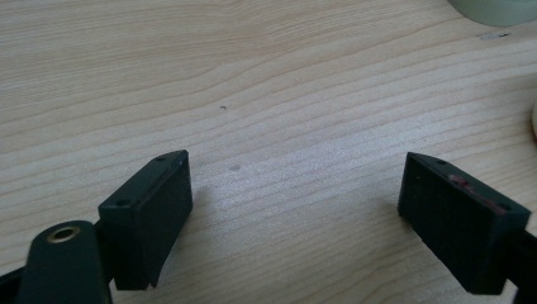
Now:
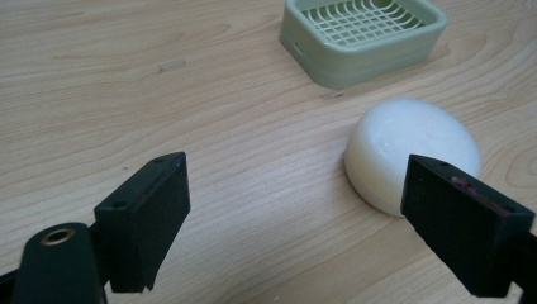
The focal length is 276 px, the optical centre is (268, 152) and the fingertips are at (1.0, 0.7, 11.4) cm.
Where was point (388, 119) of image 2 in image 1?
out of view
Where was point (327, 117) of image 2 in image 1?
[491, 62]
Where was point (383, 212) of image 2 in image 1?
out of view
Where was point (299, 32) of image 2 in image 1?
out of view
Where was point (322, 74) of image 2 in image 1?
[477, 6]
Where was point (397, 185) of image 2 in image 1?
out of view
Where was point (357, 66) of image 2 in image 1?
out of view
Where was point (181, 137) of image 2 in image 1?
[293, 74]
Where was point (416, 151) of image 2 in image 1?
out of view
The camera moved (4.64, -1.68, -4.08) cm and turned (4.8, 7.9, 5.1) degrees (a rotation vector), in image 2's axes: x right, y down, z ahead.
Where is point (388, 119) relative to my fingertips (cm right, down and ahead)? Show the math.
Same point in image 1: out of view, so can't triangulate
Estimated depth ≈ 14.8 cm
Right of the camera = (x - centre x) × depth / focal length = (388 - 268) × 14.8 / 276 = 6.4 cm
Down from the camera = (y - centre y) × depth / focal length = (119 - 152) × 14.8 / 276 = -1.8 cm
From the fingertips = (right, down, depth) - fingertips = (6.4, -1.8, 14.8) - (1.0, 0.7, 11.4) = (5.4, -2.5, 3.4) cm
Between the fingers? no
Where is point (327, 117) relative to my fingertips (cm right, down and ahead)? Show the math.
Same point in image 1: (491, 62)
Lens distortion: small
Without the rotation = (491, 62) rotated by (-4.8, -7.9, -5.1) degrees = (423, 78)
Shift in x = 423 - 327 = 96 px
Pixels from centre = 423 - 268 = 155 px
Depth = (focal length × move right - pixels from centre × move ahead) / shift = (276 × 4.64 - 155 × (-4.08)) / 96 = (1280.64 - (-632.4)) / 96 = 1913.04 / 96 = 19.9 cm
Right of the camera = (x - centre x) × depth / focal length = (327 - 268) × 19.9 / 276 = 4.3 cm
Down from the camera = (y - centre y) × depth / focal length = (117 - 152) × 19.9 / 276 = -2.5 cm
From the fingertips = (right, down, depth) - fingertips = (4.3, -2.5, 19.9) - (1.0, 0.7, 11.4) = (3.3, -3.2, 8.5) cm
Between the fingers? no
